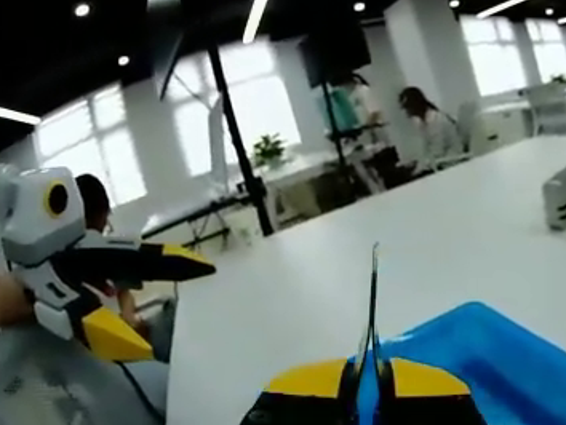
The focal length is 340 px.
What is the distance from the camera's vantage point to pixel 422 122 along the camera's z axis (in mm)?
2008

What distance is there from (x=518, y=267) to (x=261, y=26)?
452.1cm

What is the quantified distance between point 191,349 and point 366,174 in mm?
2076

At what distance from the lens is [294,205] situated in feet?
11.384

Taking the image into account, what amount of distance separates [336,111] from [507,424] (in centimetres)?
184.4

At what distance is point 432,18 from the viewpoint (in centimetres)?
333.3

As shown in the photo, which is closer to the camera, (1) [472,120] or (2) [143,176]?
(1) [472,120]

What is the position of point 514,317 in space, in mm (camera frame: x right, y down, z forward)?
(194, 96, 233)

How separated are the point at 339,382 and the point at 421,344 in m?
0.149

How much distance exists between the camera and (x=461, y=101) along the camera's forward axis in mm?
3584

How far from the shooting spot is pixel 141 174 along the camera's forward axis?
13.529 feet

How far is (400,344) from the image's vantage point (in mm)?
203

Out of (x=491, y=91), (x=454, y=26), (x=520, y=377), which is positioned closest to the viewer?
(x=520, y=377)

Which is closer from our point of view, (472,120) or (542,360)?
(542,360)

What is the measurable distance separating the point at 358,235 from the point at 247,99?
4.047 metres

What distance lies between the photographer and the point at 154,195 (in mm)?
4186

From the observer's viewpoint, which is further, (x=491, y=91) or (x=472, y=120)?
(x=491, y=91)

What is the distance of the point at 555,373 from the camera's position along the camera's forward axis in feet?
0.401

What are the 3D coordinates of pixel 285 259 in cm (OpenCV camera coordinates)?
(0.3, 8.4, 60.2)

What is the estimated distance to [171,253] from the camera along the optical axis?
0.270 meters

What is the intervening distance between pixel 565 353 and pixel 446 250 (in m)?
0.303

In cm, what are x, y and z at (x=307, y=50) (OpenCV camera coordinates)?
(11.6, -100.9, 193.9)

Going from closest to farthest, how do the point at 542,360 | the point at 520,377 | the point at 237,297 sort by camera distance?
the point at 542,360, the point at 520,377, the point at 237,297
